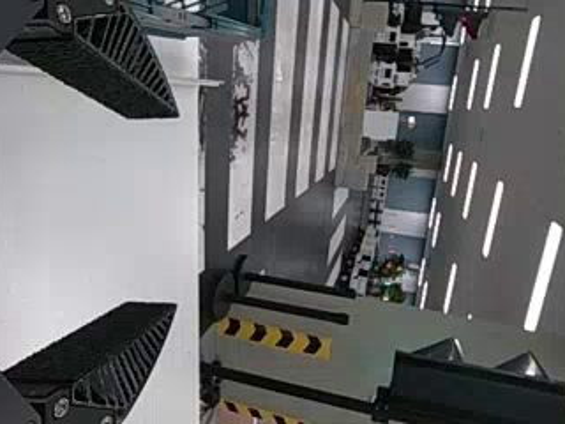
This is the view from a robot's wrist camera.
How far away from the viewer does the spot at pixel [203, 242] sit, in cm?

233.2

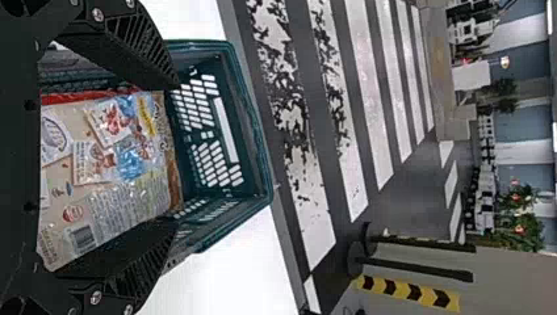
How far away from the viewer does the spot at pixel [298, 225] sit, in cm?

193.3

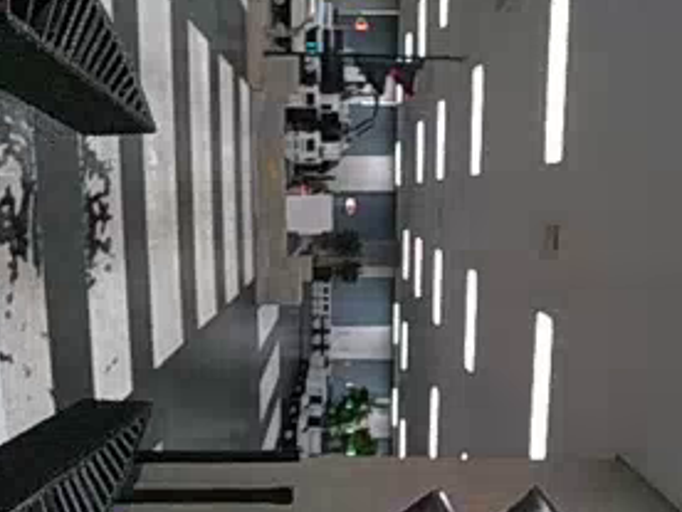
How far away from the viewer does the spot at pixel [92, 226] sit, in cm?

236.6

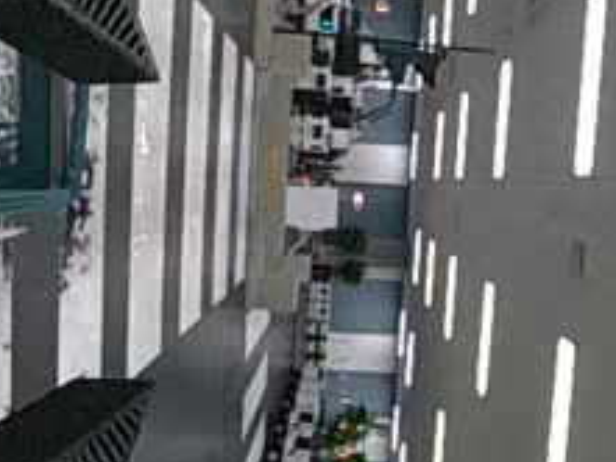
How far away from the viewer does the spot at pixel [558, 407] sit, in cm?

412.2

